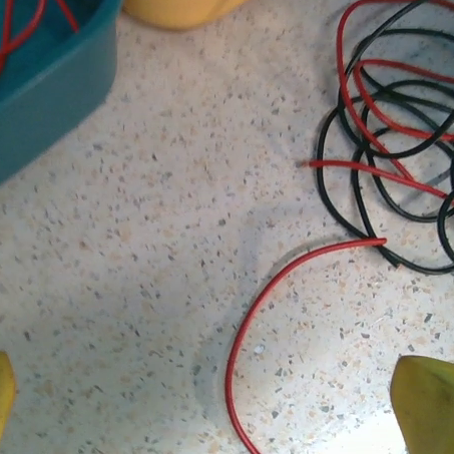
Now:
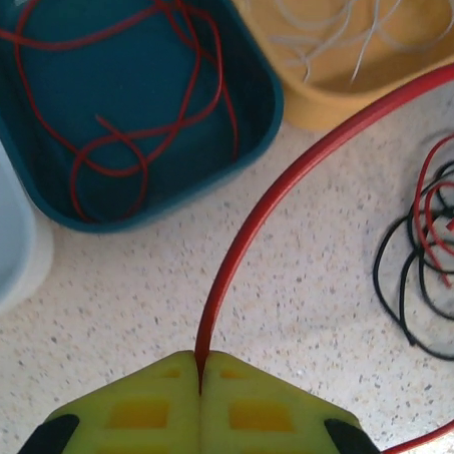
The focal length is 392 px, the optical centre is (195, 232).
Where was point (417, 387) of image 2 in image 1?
[415, 321]
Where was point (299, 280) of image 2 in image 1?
[222, 222]
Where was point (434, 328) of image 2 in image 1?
[410, 238]
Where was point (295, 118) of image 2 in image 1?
[158, 8]
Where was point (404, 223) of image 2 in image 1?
[336, 119]
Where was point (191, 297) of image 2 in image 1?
[74, 286]
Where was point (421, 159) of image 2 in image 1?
[331, 42]
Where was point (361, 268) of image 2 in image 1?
[298, 186]
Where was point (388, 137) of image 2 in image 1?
[285, 25]
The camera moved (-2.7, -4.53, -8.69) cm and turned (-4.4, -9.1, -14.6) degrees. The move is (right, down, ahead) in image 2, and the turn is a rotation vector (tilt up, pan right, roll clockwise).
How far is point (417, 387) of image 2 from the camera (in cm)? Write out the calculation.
Same point in image 1: (415, 321)
Lens distortion: small
Corrected for the turn = (415, 321) rotated by (4.4, 9.1, 14.6) degrees = (469, 363)
Parallax in x = 469 - 417 = 52 px
Pixels from centre = 469 - 195 = 274 px
Depth = (focal length * move right - pixels from centre * move ahead) / parallax = (392 * (-2.7) - 274 * (-8.69)) / 52 = (-1058.4 - (-2381.06)) / 52 = 1322.66 / 52 = 25.4 cm
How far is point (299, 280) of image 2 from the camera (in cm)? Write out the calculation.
Same point in image 1: (222, 222)
Lens distortion: small
Corrected for the turn = (222, 222) rotated by (4.4, 9.1, 14.6) degrees = (291, 207)
Parallax in y = 207 - 280 = -73 px
Pixels from centre = 207 - 232 = -25 px
Depth = (focal length * move down - pixels from centre * move ahead) / parallax = (392 * (-4.53) - (-25) * (-8.69)) / (-73) = (-1775.76 - 217.25) / (-73) = -1993.01 / (-73) = 27.3 cm
